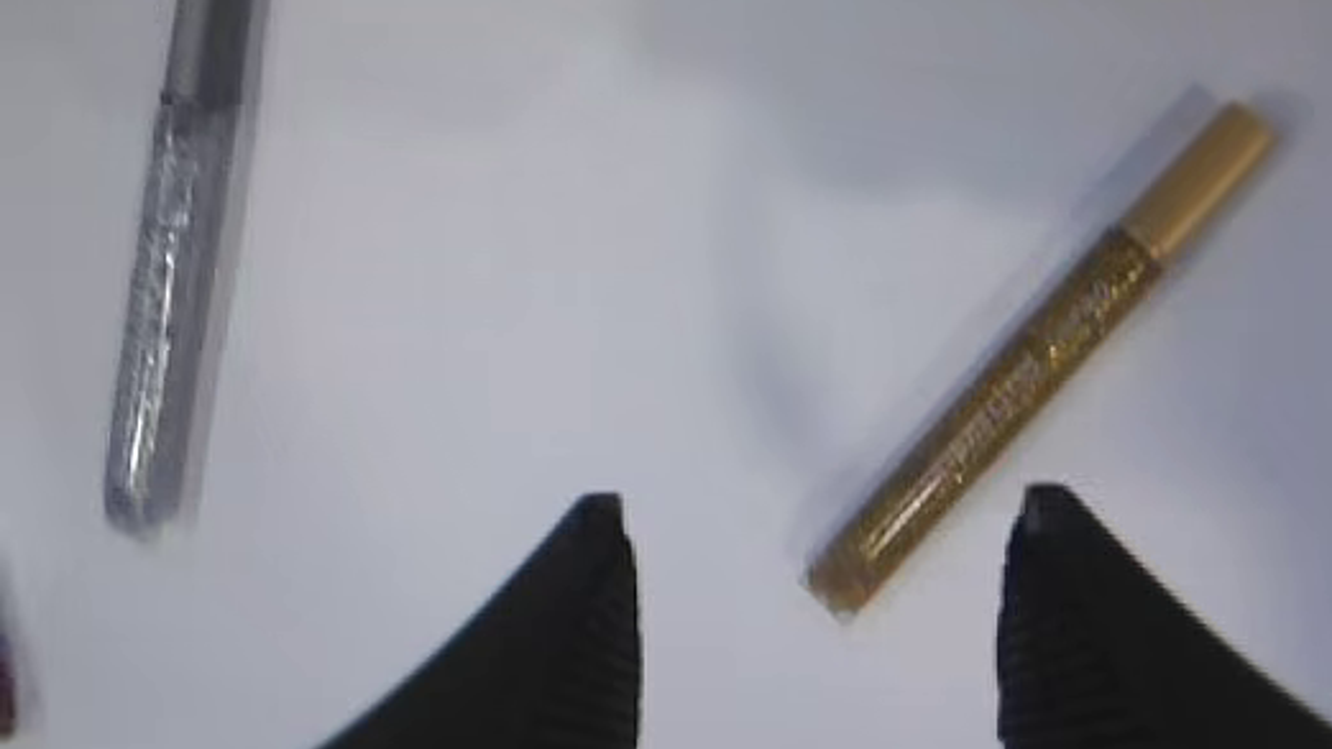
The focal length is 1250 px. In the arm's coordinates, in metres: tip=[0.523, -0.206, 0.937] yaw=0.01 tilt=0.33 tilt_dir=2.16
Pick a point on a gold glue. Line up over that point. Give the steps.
Gold glue: at (1046, 359)
Spot straight below the gripper: (927, 279)
Gap right in the image ≈ 0.025 m
Gap up in the image ≈ -0.013 m
Image right, in the arm's axes = (cos(yaw), sin(yaw)) = (cos(0.01), sin(0.01)) = (1.000, 0.010)
Image up, in the arm's axes = (-sin(yaw), cos(yaw)) = (-0.010, 1.000)
Move = gap right · image right + gap up · image up = 0.025 · (1.000, 0.010) + (-0.013) · (-0.010, 1.000) = (0.025, -0.013) m
Goal = tip + move = (0.523, -0.206) + (0.025, -0.013) = (0.548, -0.219) m
Distance to move = √(0.025² + (-0.013)²) = 0.028 m
Lined up before the move (within 0.02 m)? 0.028 ≥ 0.02, so no
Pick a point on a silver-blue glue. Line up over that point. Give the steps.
Silver-blue glue: at (172, 239)
Spot straight below the gripper: (927, 279)
Gap right in the image ≈ -0.166 m
Gap up in the image ≈ 0.007 m
Image right, in the arm's axes = (cos(yaw), sin(yaw)) = (cos(0.01), sin(0.01)) = (1.000, 0.010)
Image up, in the arm's axes = (-sin(yaw), cos(yaw)) = (-0.010, 1.000)
Move = gap right · image right + gap up · image up = -0.166 · (1.000, 0.010) + 0.007 · (-0.010, 1.000) = (-0.166, 0.005) m
Goal = tip + move = (0.523, -0.206) + (-0.166, 0.005) = (0.357, -0.201) m
Distance to move = √((-0.166)² + 0.005²) = 0.166 m
Lined up before the move (within 0.02 m)? 0.166 ≥ 0.02, so no
